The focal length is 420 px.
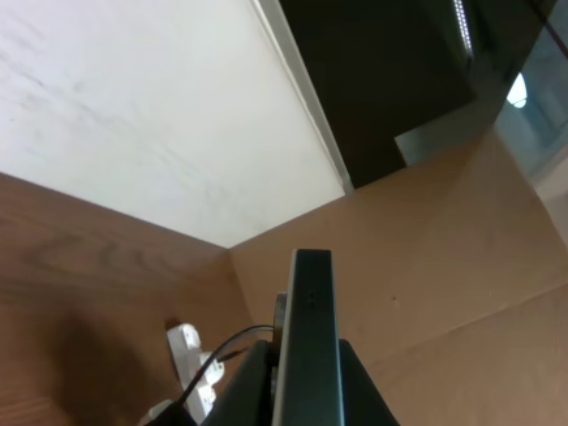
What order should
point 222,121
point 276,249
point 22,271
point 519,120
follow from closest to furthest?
point 22,271, point 222,121, point 276,249, point 519,120

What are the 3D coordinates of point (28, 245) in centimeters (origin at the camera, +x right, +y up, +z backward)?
(-30.1, -3.8, -51.0)

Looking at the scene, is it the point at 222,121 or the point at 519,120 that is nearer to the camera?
the point at 222,121

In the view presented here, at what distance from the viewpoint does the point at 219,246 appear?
112.7 cm

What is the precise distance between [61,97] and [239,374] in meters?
0.47

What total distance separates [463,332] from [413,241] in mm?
236

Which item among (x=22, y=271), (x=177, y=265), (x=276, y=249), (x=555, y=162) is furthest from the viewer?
(x=555, y=162)

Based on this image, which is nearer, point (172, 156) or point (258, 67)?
point (258, 67)

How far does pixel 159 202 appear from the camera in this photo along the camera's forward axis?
76.7cm

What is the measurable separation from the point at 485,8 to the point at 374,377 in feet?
2.65

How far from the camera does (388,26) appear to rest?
728mm

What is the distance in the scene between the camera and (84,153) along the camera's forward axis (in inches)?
22.03

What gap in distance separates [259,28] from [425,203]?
70.6cm

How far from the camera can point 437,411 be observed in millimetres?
903

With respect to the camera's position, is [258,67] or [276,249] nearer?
[258,67]

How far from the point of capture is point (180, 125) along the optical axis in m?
0.58

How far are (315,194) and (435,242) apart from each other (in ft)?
1.02

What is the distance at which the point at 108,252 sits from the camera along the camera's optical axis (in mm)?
661

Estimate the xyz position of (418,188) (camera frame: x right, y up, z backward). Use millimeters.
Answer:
(341, 63, -1055)

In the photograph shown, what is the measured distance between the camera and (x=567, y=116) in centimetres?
293.2

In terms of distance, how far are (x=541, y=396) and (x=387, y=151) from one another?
25.85 inches

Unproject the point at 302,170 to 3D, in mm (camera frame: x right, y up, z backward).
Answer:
(40, 88, -872)

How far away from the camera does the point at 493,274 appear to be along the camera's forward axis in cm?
94.4
